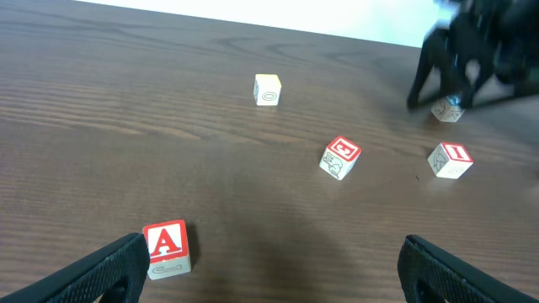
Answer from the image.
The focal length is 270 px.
Would a 2.5 inches slot accommodate the block at x=341, y=154 widthwise?
Answer: yes
